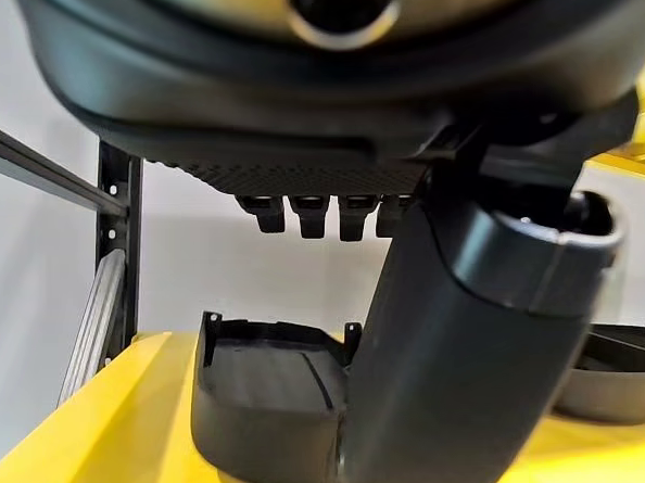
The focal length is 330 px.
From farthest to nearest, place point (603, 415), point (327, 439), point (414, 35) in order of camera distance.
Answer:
1. point (603, 415)
2. point (327, 439)
3. point (414, 35)

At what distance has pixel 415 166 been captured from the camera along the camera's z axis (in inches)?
2.82

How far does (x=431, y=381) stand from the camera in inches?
2.62

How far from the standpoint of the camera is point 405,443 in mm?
74

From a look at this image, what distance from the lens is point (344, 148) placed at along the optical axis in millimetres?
64

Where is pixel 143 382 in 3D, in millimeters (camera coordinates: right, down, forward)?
(-119, 95, 221)

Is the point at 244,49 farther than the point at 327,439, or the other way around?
the point at 327,439

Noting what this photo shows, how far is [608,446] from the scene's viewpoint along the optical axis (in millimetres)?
187

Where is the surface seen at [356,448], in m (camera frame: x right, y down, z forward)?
(0.009, 0.055, 0.084)

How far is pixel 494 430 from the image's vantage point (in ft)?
0.22

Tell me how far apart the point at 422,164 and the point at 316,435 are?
10.2 centimetres

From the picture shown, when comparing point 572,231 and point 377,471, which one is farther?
point 377,471

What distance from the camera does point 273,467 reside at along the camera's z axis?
12.4cm

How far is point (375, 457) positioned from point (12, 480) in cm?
14.6

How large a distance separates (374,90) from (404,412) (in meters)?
0.07

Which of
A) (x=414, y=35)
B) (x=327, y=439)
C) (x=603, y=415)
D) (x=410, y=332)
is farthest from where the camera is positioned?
(x=603, y=415)

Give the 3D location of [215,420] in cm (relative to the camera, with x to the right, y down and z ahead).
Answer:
(-4.3, 7.2, 13.0)

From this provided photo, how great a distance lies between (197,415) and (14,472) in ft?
0.24

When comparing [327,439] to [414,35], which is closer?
[414,35]

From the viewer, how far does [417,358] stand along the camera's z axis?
0.221 feet

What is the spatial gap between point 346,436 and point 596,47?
0.10m

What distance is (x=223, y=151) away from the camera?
0.07 m

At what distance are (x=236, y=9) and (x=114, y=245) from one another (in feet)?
1.86
